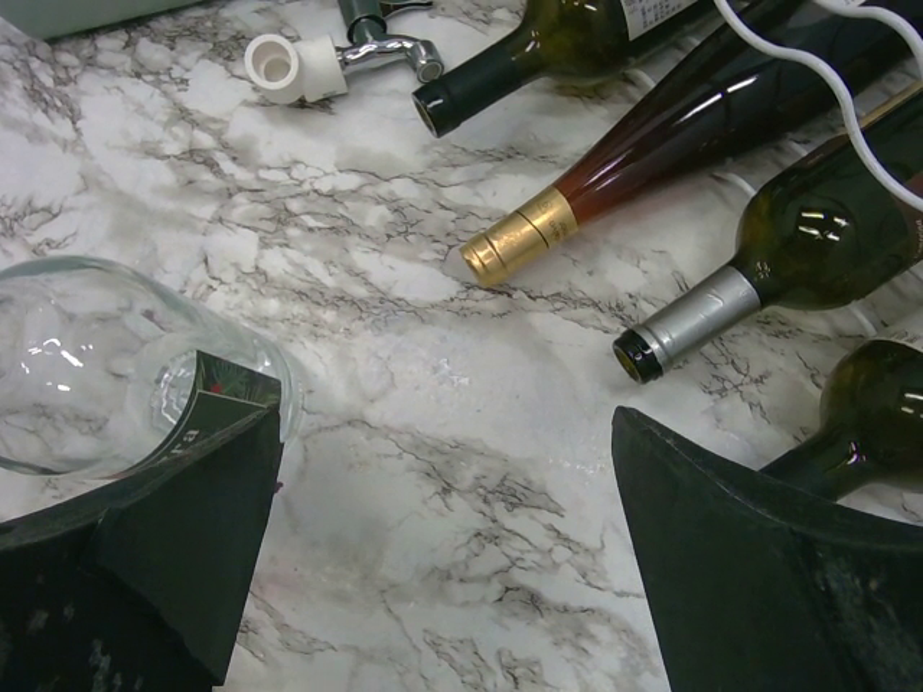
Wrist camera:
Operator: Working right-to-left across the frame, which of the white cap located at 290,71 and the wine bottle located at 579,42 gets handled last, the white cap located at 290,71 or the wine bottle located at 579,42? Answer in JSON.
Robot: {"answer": "the white cap"}
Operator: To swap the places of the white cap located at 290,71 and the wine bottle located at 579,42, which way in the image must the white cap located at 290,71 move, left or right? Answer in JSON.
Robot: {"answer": "right"}
